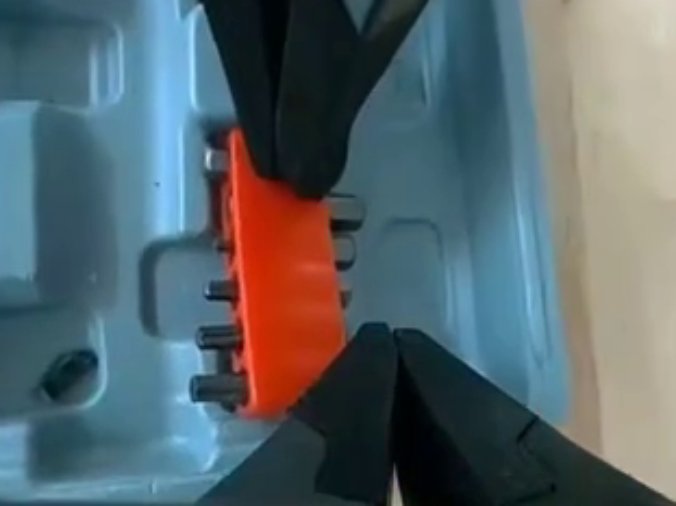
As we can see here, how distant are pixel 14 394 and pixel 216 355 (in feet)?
0.112

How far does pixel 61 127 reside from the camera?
0.399ft

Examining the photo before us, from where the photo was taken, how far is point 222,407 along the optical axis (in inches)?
4.64

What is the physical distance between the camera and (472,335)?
0.490ft

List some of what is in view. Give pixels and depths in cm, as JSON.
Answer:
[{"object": "orange bit holder", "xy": [283, 276], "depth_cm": 11.5}]

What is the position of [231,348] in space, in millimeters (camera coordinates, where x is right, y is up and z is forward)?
(-18, -16, 116)

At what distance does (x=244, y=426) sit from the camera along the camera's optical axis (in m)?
0.119

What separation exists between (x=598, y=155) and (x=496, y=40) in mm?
36

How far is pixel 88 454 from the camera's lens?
4.52 inches

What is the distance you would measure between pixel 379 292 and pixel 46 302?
63 millimetres

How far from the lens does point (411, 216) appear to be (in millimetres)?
149

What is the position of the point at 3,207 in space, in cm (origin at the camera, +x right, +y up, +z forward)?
(-5.6, 0.8, 11.6)

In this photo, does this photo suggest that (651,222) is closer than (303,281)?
No

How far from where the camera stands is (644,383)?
0.159m

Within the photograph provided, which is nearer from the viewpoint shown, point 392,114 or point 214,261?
point 214,261

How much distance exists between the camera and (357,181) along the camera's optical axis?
5.74 inches

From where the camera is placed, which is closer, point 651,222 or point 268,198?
point 268,198

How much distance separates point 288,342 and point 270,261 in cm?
1.3
